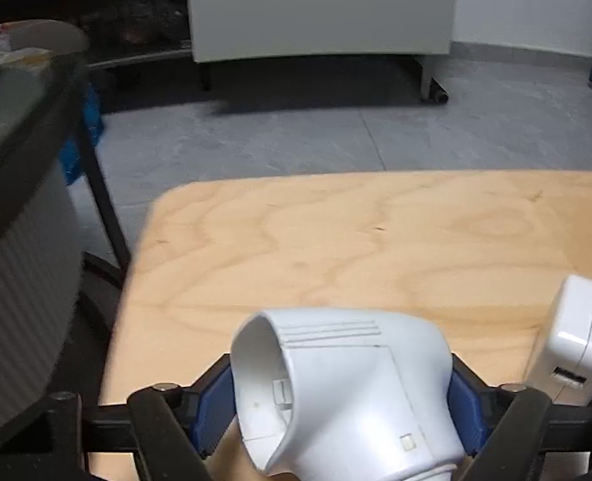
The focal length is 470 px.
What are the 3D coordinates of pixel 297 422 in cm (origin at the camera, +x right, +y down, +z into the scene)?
(0.0, 4.1, 10.0)

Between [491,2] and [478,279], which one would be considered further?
[491,2]

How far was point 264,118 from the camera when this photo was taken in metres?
1.17

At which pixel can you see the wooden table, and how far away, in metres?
[373, 236], 0.247 metres

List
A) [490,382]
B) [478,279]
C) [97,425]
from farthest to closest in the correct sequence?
[478,279]
[490,382]
[97,425]

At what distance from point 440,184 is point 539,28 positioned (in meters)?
1.57

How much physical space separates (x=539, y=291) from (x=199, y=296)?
16.8 cm

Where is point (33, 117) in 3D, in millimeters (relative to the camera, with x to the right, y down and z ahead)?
(-164, -77, 252)

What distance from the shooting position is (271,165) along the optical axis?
1.01 meters

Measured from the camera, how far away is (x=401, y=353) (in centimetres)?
11.2

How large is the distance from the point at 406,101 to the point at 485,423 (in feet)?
4.07

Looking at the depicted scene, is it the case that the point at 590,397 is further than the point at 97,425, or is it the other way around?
the point at 590,397

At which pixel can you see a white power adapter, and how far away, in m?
(581,337), 0.140 m

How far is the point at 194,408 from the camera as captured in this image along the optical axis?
0.355 ft

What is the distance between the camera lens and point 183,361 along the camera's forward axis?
191mm

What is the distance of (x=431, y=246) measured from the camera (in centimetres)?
23.9

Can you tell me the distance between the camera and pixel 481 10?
1.39 meters

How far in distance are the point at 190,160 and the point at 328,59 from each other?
26.74 inches

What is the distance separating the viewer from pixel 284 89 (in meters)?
1.29
